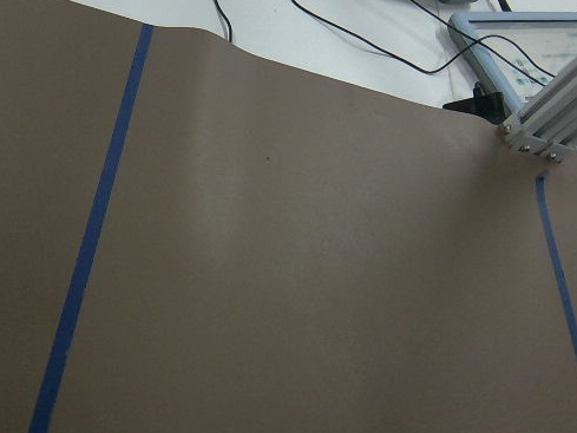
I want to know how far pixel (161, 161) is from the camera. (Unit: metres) 0.414 m
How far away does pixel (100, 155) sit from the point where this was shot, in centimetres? 39.8 cm
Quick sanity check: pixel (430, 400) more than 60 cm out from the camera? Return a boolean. false
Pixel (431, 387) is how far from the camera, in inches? 15.8 in
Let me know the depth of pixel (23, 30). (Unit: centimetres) 42.9 cm
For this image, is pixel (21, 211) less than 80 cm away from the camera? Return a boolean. true
